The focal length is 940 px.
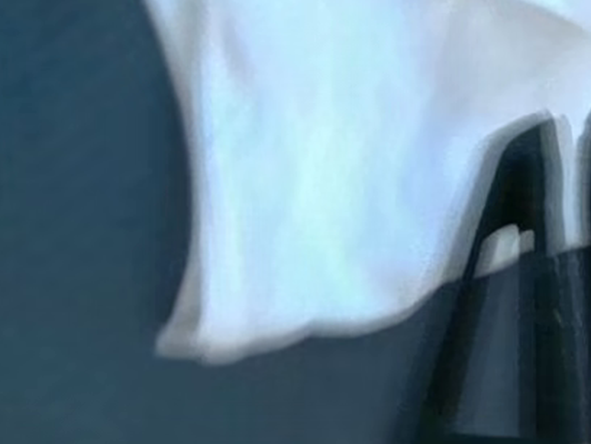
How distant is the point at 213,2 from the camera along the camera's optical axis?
290mm

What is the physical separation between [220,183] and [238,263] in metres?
0.024

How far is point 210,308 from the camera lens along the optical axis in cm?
28.2

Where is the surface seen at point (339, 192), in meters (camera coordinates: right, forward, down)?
(0.014, 0.287, -0.009)

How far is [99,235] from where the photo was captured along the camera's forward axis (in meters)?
0.304

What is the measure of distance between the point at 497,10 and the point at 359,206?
3.11 inches

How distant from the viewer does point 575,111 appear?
0.305 metres

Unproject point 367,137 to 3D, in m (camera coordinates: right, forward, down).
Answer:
(0.022, 0.288, -0.026)

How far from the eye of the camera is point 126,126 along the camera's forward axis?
299 millimetres

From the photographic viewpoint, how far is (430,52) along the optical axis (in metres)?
0.294

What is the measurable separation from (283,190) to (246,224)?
15 mm

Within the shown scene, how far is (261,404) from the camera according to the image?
33.0cm

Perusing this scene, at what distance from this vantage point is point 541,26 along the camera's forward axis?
0.299 m

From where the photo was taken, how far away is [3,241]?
0.992ft

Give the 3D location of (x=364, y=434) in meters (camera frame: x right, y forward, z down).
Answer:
(0.026, 0.351, 0.078)

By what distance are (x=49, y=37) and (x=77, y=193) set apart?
0.154ft

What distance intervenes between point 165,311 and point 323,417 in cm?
7.0

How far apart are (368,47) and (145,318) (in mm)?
110
